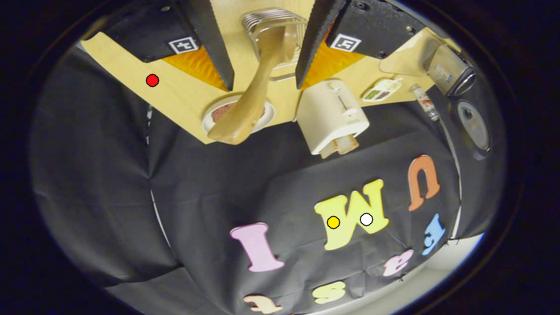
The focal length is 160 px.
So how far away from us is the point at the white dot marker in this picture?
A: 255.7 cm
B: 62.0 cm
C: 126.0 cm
B: 62.0 cm
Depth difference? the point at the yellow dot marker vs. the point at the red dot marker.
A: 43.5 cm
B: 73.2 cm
A: 43.5 cm
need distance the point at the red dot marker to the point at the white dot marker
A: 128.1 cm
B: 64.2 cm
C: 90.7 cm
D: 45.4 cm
C: 90.7 cm
